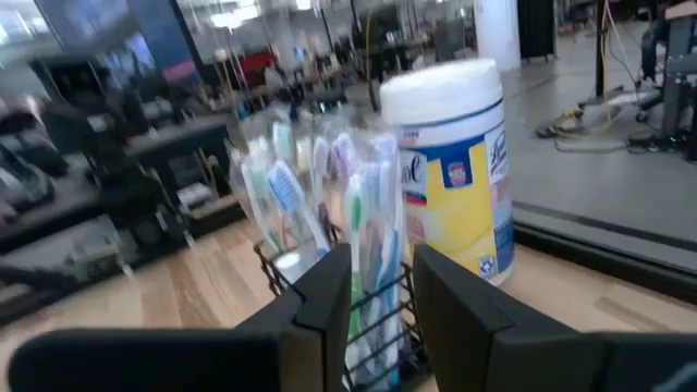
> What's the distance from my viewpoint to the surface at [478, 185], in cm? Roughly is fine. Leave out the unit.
30
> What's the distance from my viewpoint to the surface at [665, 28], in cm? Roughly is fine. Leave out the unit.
245
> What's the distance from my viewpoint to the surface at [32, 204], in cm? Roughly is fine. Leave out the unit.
94
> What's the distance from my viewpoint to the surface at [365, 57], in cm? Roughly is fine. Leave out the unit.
536
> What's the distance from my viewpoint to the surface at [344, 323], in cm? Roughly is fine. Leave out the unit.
9
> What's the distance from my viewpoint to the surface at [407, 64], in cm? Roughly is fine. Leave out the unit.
548
